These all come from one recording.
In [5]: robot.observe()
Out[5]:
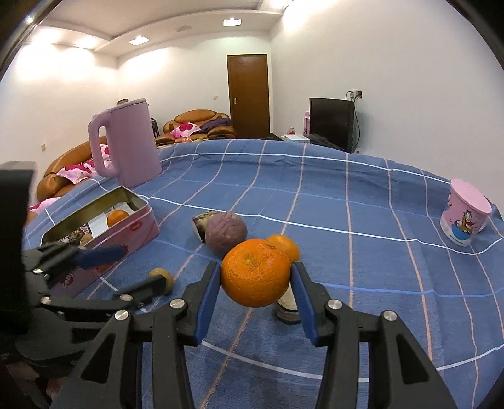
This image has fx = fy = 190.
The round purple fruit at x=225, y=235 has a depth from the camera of 19.1cm.
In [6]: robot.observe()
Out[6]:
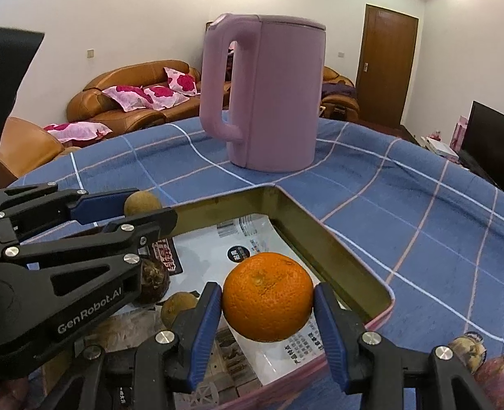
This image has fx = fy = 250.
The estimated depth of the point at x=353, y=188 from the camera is 31.7cm.
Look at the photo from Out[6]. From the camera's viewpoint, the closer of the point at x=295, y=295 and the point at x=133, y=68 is the point at x=295, y=295.
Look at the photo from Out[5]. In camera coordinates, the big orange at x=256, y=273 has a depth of 10.7cm.
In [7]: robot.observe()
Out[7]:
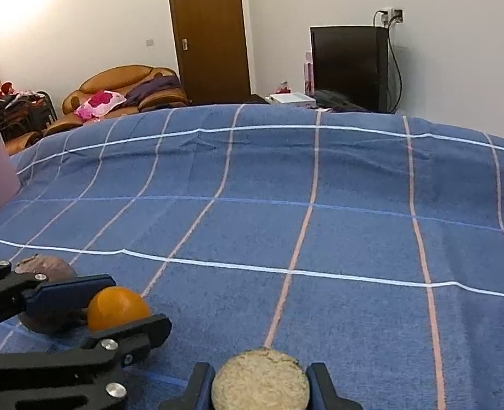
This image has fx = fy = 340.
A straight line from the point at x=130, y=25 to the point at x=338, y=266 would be 441.7cm long.
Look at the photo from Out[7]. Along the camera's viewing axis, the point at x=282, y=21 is 287.1cm out.
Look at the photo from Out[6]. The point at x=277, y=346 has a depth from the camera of 14.5cm.
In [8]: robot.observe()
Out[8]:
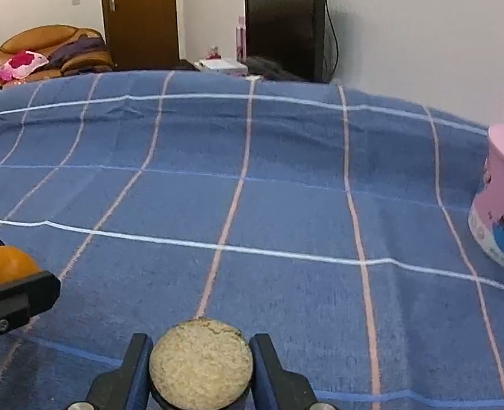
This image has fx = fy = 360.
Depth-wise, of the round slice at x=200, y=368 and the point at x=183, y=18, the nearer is the round slice at x=200, y=368.
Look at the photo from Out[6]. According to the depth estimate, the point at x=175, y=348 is 7.0cm from the camera.
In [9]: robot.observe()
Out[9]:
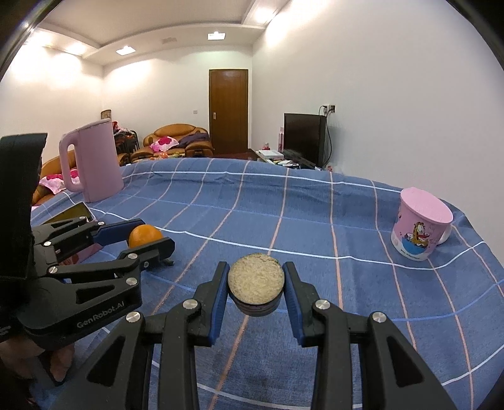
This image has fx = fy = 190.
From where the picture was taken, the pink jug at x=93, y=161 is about 35.9cm away.
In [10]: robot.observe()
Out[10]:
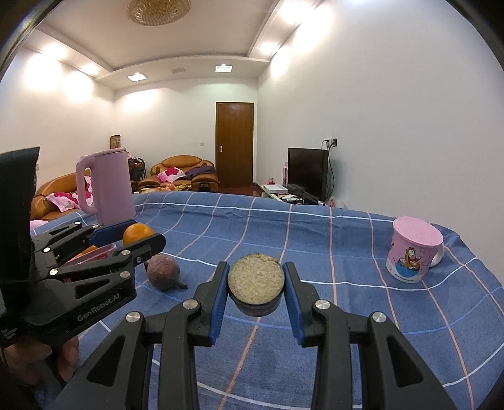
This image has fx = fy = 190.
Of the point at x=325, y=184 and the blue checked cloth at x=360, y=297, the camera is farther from the point at x=325, y=184.
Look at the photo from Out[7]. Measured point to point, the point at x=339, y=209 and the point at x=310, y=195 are 3.4cm apart.
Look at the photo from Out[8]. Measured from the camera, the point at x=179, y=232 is 23.0cm away.
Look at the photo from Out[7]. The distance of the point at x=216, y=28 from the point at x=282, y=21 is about 138.3cm.
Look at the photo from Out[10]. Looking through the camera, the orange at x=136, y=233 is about 15.7cm away.
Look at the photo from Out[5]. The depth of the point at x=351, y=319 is 6.2cm.
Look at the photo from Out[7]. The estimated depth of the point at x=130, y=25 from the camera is 360.1cm.
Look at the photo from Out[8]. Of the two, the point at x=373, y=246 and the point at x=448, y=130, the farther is the point at x=448, y=130.
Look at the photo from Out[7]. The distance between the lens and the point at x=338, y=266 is 21.2cm.
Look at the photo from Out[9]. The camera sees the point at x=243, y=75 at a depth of 353.0cm.
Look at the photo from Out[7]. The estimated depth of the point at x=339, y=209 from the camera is 27.5cm.
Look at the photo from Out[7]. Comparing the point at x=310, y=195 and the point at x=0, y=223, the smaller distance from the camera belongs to the point at x=310, y=195.
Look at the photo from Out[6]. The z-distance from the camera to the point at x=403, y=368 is 5.7cm.
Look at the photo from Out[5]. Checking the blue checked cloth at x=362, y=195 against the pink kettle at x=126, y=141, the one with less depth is the blue checked cloth.
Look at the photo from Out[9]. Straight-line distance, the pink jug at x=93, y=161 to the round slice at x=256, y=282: 52.5cm.
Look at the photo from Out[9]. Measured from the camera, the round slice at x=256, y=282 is 10.4cm away.
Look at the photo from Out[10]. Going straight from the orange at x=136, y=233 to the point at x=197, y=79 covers 482.6cm.
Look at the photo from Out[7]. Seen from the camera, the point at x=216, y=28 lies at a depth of 391.5cm.
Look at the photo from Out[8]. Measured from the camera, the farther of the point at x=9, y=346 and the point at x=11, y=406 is the point at x=9, y=346.
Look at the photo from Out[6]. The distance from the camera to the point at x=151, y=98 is 212.7cm.
